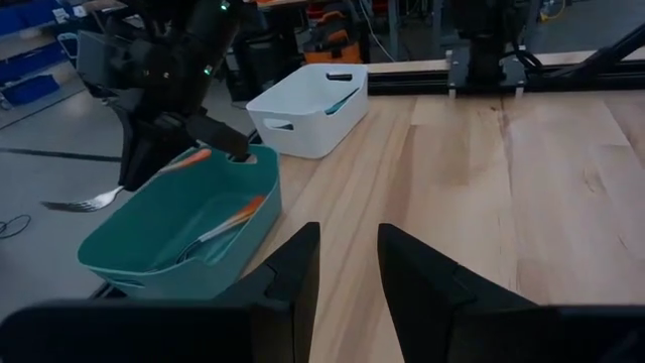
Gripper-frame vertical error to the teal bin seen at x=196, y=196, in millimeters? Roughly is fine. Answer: 108mm down.
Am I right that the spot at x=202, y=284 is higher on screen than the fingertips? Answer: No.
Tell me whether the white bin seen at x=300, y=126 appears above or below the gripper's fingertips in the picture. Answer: Above.
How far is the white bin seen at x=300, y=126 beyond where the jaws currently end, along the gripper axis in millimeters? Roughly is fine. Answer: About 372mm.
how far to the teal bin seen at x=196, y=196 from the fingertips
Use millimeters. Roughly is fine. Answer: About 375mm.
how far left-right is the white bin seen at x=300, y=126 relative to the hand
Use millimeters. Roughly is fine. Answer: 45mm left.
